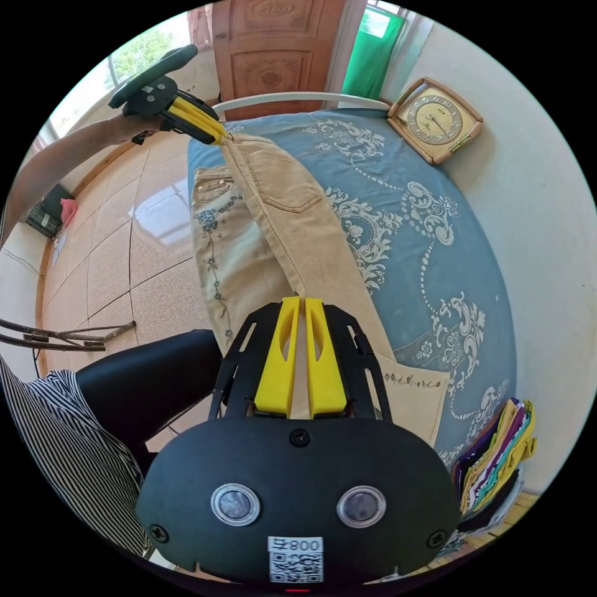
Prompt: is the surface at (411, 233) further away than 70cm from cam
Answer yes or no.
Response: no

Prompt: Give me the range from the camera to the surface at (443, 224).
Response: 46.9cm

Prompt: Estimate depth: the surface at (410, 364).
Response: 38.7cm

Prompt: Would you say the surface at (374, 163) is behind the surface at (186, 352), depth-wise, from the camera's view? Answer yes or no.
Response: yes

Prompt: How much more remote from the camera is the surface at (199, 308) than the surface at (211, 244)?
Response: 54.0cm

